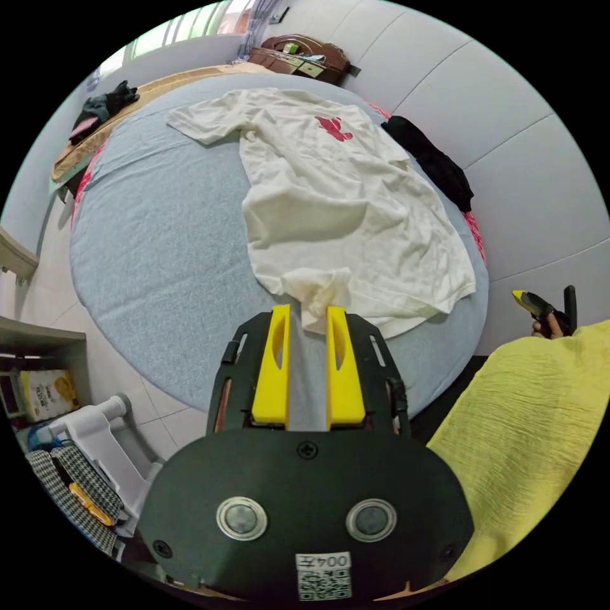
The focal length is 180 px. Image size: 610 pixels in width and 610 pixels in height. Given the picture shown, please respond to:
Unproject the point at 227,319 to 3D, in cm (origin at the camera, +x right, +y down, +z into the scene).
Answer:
(-8.8, 0.9, 18.8)

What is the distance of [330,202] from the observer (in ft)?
0.71

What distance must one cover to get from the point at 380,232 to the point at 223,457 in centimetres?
34.6

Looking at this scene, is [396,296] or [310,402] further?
[396,296]

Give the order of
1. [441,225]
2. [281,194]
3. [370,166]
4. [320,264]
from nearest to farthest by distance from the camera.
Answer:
[281,194], [320,264], [370,166], [441,225]

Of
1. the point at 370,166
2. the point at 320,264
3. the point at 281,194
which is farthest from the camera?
the point at 370,166

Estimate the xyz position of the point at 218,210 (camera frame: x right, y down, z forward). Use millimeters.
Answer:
(-120, -138, 204)

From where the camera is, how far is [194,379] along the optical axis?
166mm

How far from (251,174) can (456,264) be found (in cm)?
52.2

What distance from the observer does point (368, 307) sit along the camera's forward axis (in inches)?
9.82

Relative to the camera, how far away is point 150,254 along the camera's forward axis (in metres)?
0.17

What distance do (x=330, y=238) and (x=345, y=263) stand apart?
0.140 feet

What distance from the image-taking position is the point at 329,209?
0.729ft

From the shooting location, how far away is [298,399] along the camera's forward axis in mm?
199

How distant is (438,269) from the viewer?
1.097 feet

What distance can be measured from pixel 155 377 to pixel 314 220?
28.0cm

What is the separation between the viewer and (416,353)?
0.27m

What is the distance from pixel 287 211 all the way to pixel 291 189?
0.094ft

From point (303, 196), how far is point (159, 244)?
194 millimetres

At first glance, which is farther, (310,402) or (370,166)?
(370,166)

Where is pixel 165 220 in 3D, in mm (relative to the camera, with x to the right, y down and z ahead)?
(-191, -122, 178)

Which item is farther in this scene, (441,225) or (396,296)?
(441,225)

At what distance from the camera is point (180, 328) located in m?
0.17
